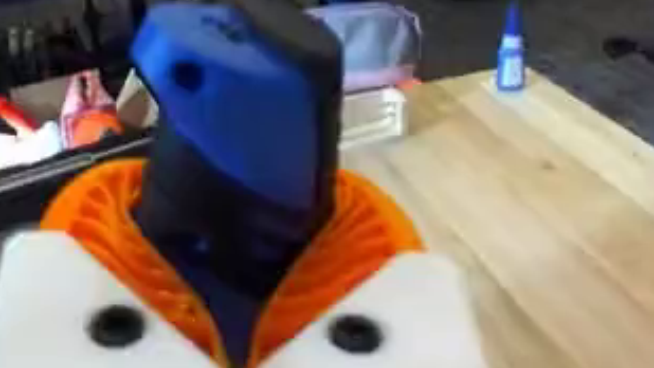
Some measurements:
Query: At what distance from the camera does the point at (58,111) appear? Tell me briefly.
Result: Roughly 111 cm.
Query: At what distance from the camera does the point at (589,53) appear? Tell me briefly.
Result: Roughly 332 cm.
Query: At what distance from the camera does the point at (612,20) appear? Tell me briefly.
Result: Roughly 362 cm.
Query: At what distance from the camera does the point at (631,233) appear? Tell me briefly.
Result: Roughly 77 cm.
